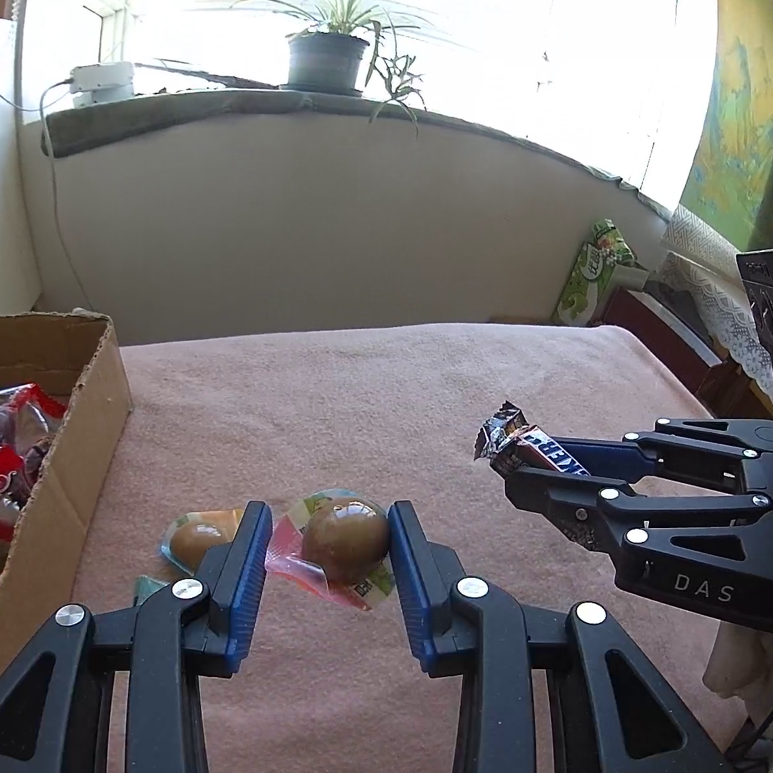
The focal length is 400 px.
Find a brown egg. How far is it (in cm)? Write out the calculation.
Location: (346, 533)
Edges: (316, 510), (376, 564)
Size in pixels = √((376 - 316)² + (564 - 510)²) = 81 px
Physical size ≈ 2.4 cm
Distance = focal length · physical size / size in pixels = 400 · 2.4 / 81 = 11.9 cm
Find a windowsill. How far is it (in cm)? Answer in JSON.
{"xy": [78, 129], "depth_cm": 41.4}
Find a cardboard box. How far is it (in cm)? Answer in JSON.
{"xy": [70, 354], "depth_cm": 21.4}
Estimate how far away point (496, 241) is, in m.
0.749
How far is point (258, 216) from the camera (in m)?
0.604
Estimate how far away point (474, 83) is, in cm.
64.8
